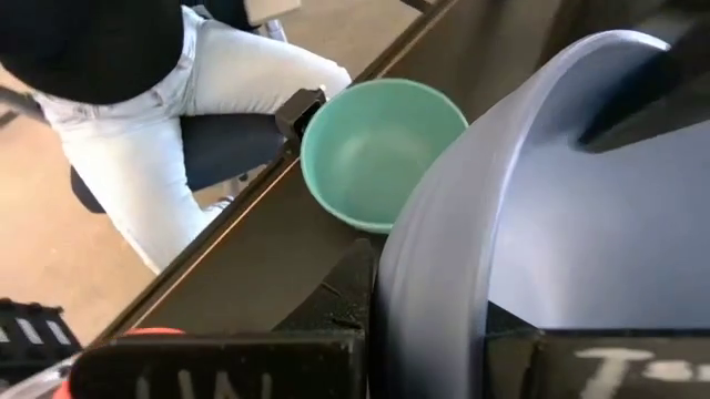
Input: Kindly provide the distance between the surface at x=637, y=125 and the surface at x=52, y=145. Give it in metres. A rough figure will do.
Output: 1.92 metres
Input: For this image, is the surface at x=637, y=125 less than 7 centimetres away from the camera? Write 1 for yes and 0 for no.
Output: 0
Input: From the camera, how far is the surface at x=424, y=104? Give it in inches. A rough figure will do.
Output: 13 inches
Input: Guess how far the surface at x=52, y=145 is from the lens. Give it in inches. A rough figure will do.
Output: 58 inches
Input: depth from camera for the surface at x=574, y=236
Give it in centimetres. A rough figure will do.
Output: 14 centimetres
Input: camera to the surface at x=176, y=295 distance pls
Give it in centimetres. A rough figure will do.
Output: 35 centimetres
